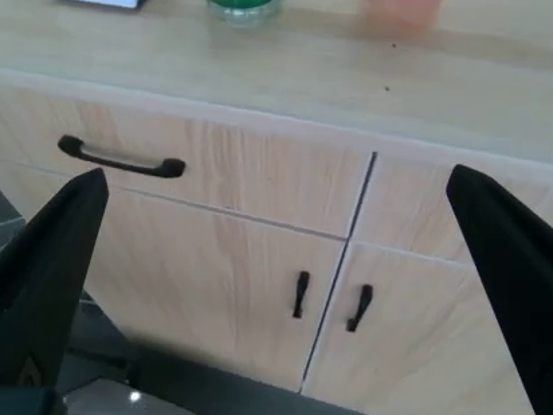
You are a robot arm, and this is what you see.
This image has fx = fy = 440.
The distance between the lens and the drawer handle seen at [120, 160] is 47.2 cm.
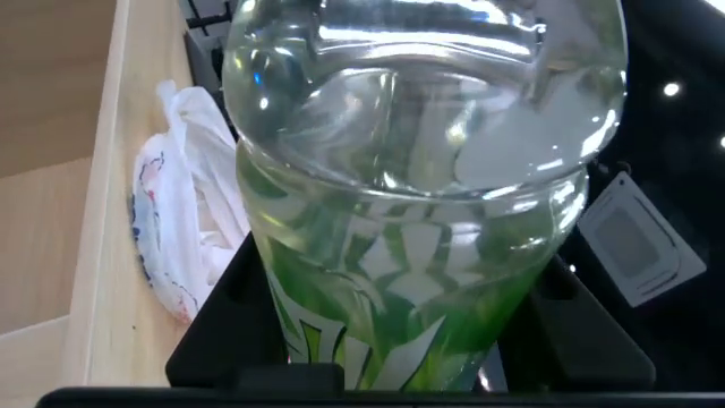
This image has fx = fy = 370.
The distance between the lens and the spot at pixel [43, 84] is 90.0 cm.
